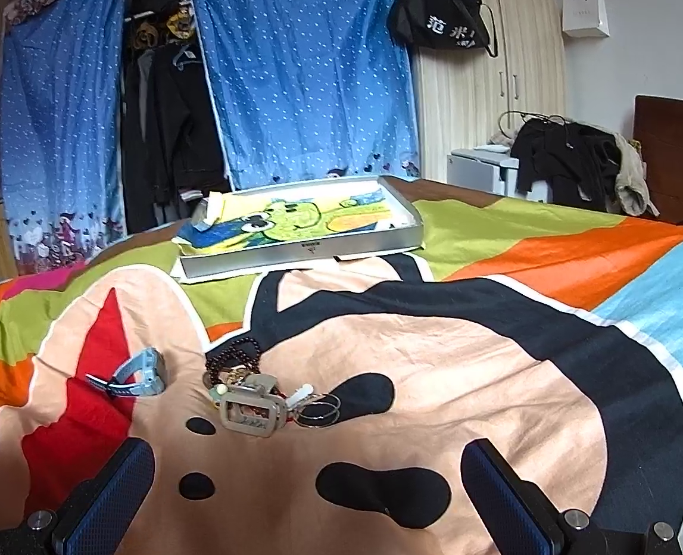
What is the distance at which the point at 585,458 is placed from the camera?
18.6 centimetres

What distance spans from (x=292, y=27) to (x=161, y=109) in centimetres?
52.9

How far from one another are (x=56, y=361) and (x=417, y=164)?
3.839ft

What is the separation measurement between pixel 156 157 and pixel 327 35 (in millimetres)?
721

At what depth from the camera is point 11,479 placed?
19.1 cm

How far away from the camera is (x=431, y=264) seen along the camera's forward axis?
49.3 cm

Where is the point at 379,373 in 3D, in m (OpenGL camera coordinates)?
(0.040, -0.098, -0.368)

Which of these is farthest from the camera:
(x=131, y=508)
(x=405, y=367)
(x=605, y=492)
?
(x=405, y=367)

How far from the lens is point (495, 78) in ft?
3.805

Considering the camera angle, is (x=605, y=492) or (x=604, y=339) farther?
(x=604, y=339)

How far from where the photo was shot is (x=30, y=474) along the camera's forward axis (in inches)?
7.83

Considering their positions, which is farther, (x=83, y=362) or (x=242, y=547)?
(x=83, y=362)

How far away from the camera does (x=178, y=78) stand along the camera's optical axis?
1.078 meters

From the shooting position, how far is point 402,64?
3.667 feet

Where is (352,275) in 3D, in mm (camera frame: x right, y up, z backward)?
(15, 3, -500)

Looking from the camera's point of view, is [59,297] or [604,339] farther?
[59,297]

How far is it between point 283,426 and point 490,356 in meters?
0.216

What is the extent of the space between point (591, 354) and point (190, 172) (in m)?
1.295

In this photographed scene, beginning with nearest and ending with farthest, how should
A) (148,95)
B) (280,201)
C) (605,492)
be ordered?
(605,492), (280,201), (148,95)

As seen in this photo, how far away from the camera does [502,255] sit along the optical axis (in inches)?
18.81

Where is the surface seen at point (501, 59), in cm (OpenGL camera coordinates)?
(61.9, 85.9, -112.9)

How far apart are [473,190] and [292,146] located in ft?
2.234

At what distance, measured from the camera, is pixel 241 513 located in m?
0.203
